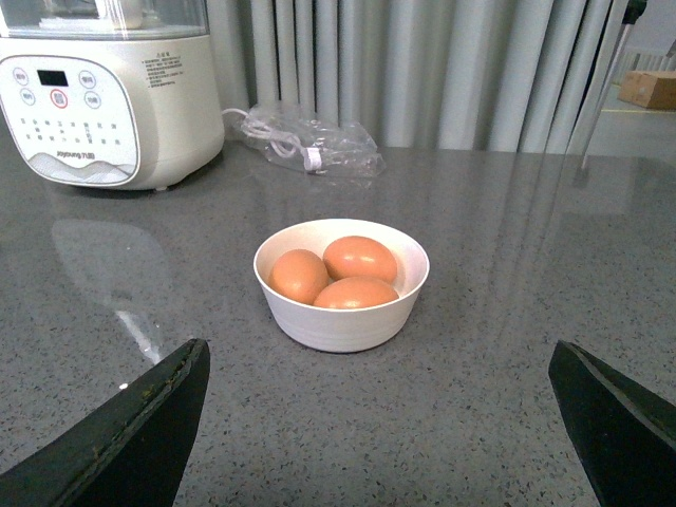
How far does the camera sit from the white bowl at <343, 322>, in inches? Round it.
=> 10 in
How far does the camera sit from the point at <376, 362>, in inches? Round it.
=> 11 in
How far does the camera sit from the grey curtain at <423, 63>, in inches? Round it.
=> 25 in
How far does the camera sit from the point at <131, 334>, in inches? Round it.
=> 11 in
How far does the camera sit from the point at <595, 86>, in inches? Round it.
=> 24 in
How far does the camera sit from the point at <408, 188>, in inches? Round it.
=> 21 in
